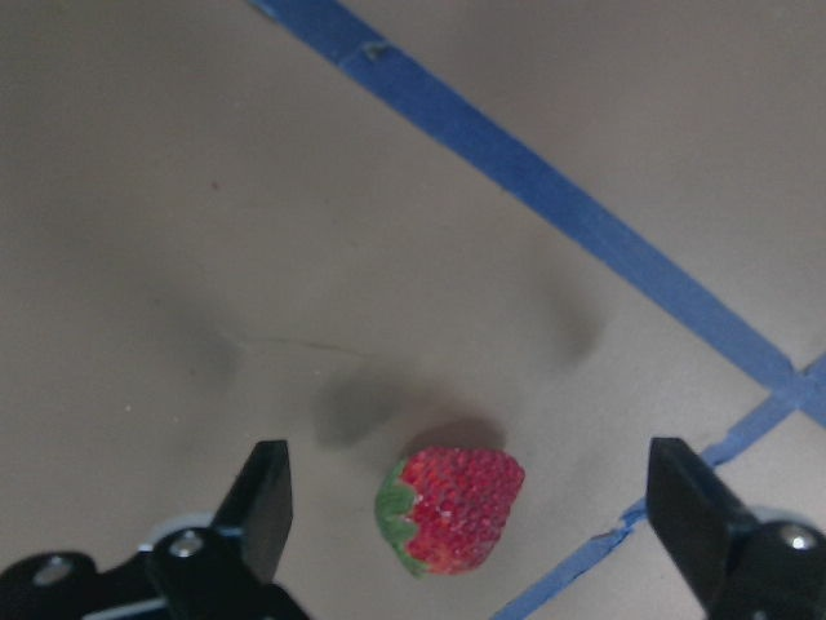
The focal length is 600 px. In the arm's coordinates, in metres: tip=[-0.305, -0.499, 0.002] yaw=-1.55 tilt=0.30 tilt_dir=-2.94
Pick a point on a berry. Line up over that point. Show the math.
Berry: pixel (449, 512)
Going straight down, the gripper lands at: (466, 455)
Gap right in the image: about -0.006 m
Gap up in the image: about -0.001 m
Image right, in the arm's axes = (cos(yaw), sin(yaw)) = (cos(-1.55), sin(-1.55)) = (0.021, -1.000)
Image up, in the arm's axes = (-sin(yaw), cos(yaw)) = (1.000, 0.021)
Move = gap right * image right + gap up * image up = -0.006 * (0.021, -1.000) + (-0.001) * (1.000, 0.021) = (-0.001, 0.006) m
Target = tip + move = (-0.305, -0.499) + (-0.001, 0.006) = (-0.306, -0.493) m
Distance to move = sqrt((-0.001)^2 + 0.006^2) = 0.006 m
Lined up already (within 0.02 m)? 0.006 < 0.02, so yes
